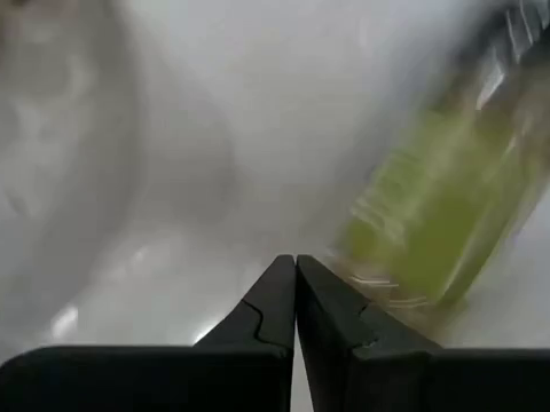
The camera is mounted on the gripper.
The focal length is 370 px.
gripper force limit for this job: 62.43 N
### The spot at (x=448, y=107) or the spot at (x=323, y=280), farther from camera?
the spot at (x=448, y=107)

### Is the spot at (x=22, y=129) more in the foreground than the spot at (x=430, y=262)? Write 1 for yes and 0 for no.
0

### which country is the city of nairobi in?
kenya

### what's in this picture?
a blurry view of black gripper fingers over a whitish surface, with a clear container with a green label or contents on the right.

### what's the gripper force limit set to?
it's set to 62.43 N.

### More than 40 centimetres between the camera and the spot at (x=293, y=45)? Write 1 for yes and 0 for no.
0

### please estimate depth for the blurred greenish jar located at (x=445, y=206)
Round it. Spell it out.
twelve centimetres

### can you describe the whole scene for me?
two black gripper fingers meet at the bottom middle of the view, above a pale, whitish-grey surface. a blurry, see-through container with a green part and a dark end lies at an angle on the right. on the left there's a hazy, pale rounded shape that's hard to make out.

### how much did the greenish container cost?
i can't tell its price from a photo.

